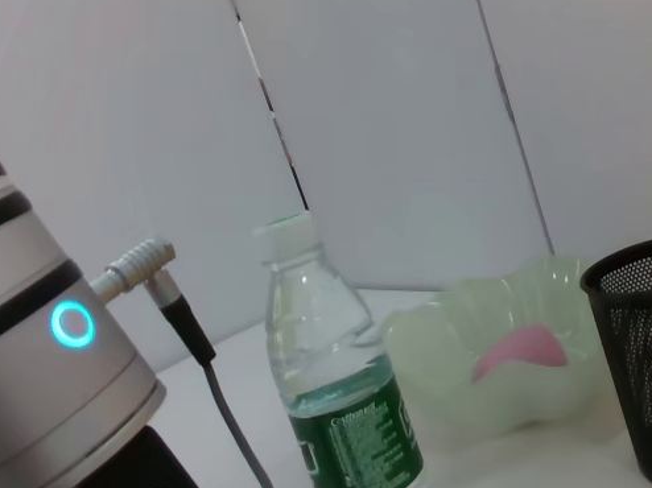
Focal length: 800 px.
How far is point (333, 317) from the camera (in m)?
0.404
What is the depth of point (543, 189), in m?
0.691
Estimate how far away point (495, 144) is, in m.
0.715
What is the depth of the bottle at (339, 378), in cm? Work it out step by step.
Real span ≈ 5.9 cm
Endpoints: (281, 400), (390, 360)
Span in pixels = √((390 - 281)² + (400 - 360)²) = 116 px
Depth = focal length · real span / span in pixels = 800 · 5.9 / 116 = 40.7 cm
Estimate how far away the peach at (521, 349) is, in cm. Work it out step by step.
Real span ≈ 5.1 cm
Endpoints: (482, 357), (560, 343)
Span in pixels = √((560 - 482)² + (357 - 343)²) = 79 px
Depth = focal length · real span / span in pixels = 800 · 5.1 / 79 = 51.6 cm
